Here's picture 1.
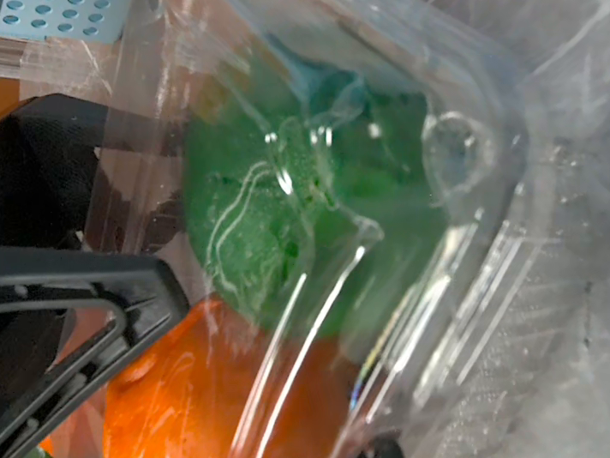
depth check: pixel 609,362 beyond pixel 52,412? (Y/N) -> N.
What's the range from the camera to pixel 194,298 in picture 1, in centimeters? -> 15
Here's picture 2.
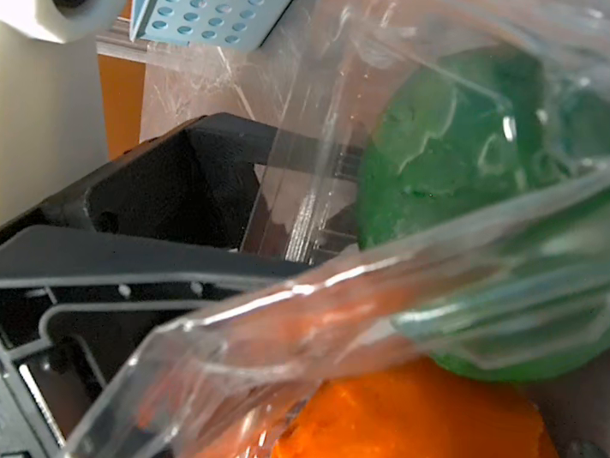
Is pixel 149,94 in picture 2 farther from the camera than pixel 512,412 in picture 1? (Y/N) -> Y.
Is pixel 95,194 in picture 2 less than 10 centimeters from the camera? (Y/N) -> N.
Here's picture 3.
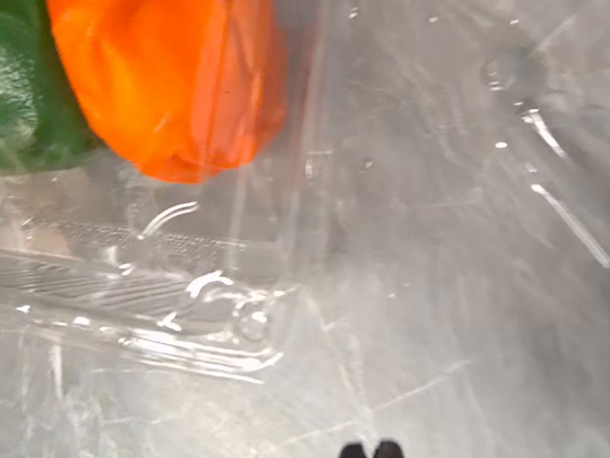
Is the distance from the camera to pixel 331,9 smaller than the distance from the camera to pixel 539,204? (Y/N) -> N.
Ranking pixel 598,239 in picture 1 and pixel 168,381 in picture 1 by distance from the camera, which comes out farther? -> pixel 168,381 in picture 1
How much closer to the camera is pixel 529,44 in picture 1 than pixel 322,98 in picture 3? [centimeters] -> 7
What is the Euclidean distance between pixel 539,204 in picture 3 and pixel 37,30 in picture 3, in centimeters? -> 16
